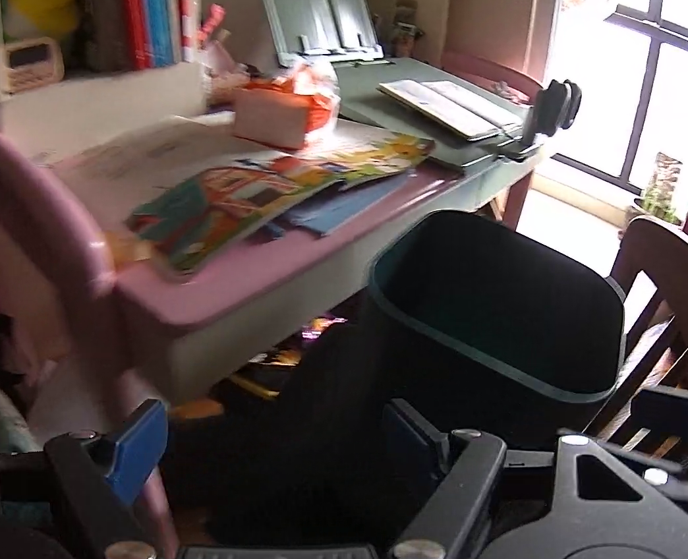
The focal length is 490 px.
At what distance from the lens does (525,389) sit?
0.316m

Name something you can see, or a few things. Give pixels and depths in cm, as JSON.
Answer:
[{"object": "dark teal trash bin", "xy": [492, 314], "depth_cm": 54.0}]

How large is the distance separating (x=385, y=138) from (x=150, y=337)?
40.8 cm

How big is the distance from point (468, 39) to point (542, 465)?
1355 mm

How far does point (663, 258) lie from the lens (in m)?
0.516

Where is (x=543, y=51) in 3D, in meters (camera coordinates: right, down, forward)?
(0.570, -0.624, 1.184)

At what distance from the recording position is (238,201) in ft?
1.363

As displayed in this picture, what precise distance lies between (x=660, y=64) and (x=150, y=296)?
2896 millimetres

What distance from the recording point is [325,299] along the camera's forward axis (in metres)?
0.474

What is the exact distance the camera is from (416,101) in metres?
0.713

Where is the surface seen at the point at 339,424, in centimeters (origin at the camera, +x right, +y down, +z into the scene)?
(-0.2, 14.4, 47.9)

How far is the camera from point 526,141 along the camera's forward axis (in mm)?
727

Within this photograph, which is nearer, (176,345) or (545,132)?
(176,345)

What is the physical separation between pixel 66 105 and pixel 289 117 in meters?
0.281

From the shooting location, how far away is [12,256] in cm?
67.8

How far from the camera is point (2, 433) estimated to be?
585 mm
